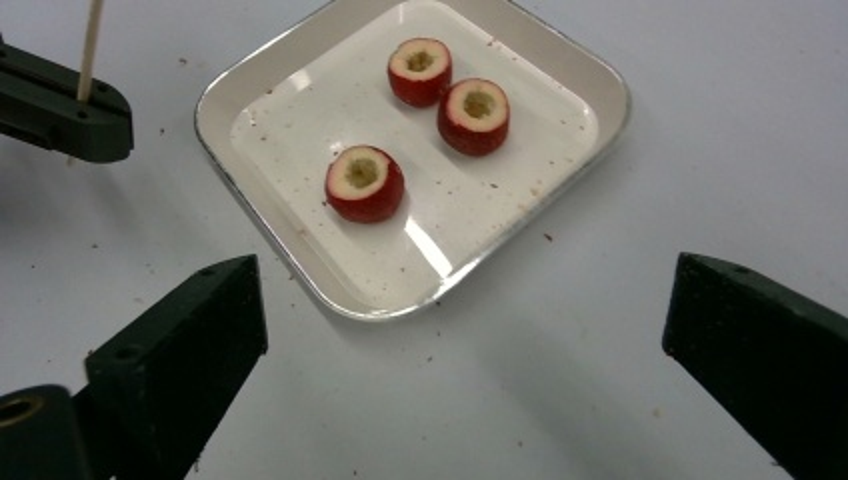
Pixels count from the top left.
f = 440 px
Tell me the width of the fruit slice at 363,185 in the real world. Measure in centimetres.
2.9 centimetres.
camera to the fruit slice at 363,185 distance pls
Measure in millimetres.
169 millimetres.
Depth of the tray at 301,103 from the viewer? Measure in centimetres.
21.2 centimetres.
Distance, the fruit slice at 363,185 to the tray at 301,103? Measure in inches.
2.9 inches.
